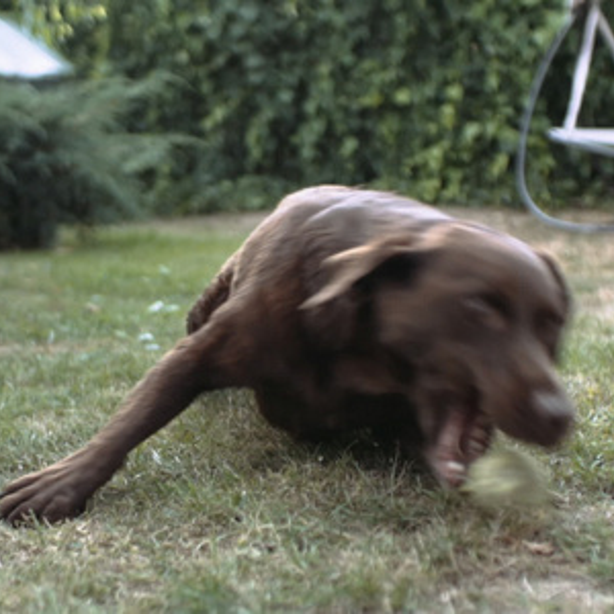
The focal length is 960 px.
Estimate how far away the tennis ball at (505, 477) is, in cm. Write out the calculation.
Endpoints: (461, 488), (548, 488)
Physical size ≈ 17.5 cm
Size in the image = 548 - 461 = 87 px
Distance from the camera = focal length × physical size / size in the image = 960 × 17.5 / 87 = 193.1 cm
